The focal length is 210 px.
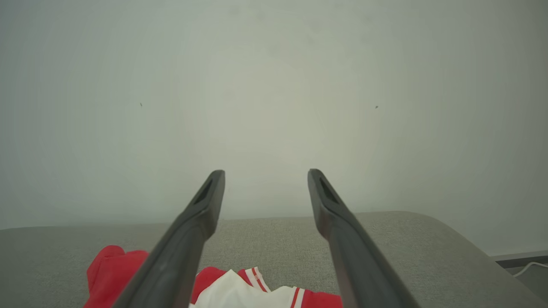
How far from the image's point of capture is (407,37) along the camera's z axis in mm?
424

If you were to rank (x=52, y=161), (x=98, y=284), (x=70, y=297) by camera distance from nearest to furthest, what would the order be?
(x=98, y=284), (x=70, y=297), (x=52, y=161)

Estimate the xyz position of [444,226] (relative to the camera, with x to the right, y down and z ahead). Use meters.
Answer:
(0.314, 0.136, 0.374)

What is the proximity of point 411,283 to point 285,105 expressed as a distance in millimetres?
373

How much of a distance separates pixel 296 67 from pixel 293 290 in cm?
40.1

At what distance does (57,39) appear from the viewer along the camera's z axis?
17.65 inches

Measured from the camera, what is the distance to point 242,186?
1.736 ft

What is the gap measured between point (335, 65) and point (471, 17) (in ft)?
0.957

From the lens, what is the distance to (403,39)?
16.74 inches

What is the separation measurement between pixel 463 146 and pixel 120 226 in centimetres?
76.5

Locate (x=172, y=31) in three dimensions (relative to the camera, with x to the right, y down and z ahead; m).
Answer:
(-0.212, -0.257, 0.439)

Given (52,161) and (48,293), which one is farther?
(52,161)

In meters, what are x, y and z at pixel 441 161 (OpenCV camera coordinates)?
(0.398, 0.021, 0.487)

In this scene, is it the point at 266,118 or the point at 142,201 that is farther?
the point at 142,201

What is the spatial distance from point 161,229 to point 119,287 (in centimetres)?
20.7

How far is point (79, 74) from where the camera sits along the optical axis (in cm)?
46.7

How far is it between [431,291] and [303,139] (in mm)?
338

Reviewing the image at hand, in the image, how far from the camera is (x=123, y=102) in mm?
482

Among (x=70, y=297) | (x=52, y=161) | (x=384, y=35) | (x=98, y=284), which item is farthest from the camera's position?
(x=52, y=161)

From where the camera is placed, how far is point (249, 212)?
1.801 feet

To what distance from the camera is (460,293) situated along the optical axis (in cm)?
23.6

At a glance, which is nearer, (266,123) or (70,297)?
(70,297)

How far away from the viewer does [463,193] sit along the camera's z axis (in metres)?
0.506
